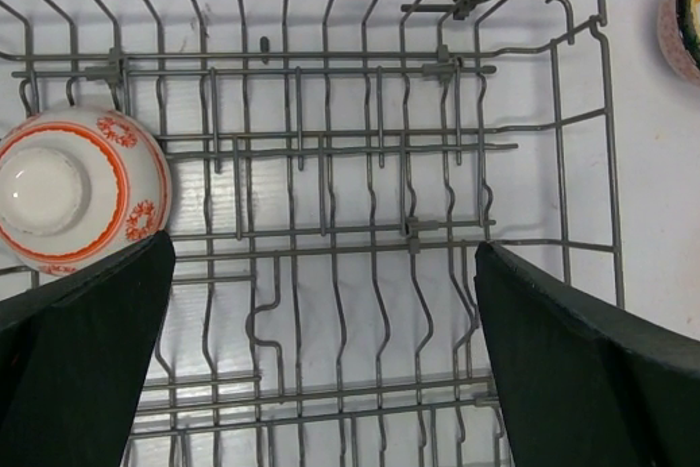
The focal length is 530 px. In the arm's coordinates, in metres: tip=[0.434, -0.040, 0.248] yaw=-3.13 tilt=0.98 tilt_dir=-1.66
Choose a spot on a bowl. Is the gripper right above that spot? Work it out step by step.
Bowl: pixel (80, 178)
Where the gripper would land: (287, 242)
Offset right in the picture ~ -0.119 m
Offset up in the picture ~ 0.034 m
Picture right, in the arm's axes = (cos(yaw), sin(yaw)) = (cos(-3.13), sin(-3.13)) = (-1.000, -0.012)
Picture up, in the arm's axes = (-sin(yaw), cos(yaw)) = (0.012, -1.000)
Move = offset right * picture right + offset up * picture up = -0.119 * (-1.000, -0.012) + 0.034 * (0.012, -1.000) = (0.119, -0.033) m
Goal = tip + move = (0.434, -0.040) + (0.119, -0.033) = (0.553, -0.073) m
Length of the move = sqrt(0.119**2 + (-0.033)**2) = 0.123 m
Lined up (within 0.02 m)? 0.123 >= 0.02, so no
